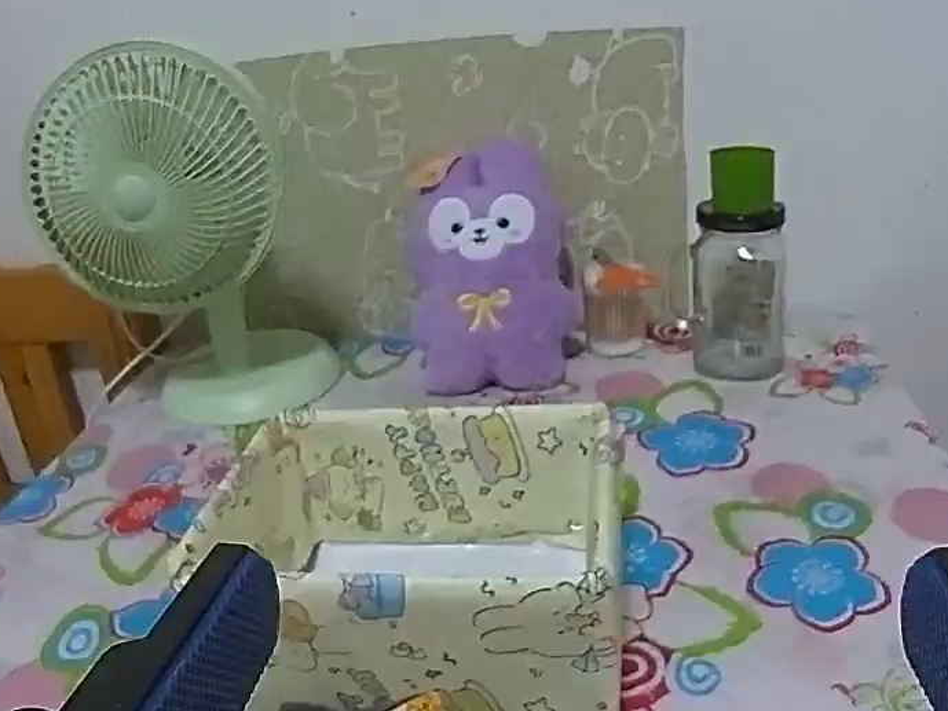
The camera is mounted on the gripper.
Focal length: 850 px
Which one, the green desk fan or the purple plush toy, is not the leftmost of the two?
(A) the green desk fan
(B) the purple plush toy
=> (B)
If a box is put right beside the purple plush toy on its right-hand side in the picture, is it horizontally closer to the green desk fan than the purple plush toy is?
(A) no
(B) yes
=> (A)
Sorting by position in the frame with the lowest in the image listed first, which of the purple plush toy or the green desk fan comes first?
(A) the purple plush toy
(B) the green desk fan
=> (A)
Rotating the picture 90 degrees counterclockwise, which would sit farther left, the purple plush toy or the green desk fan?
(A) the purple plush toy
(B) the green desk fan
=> (B)
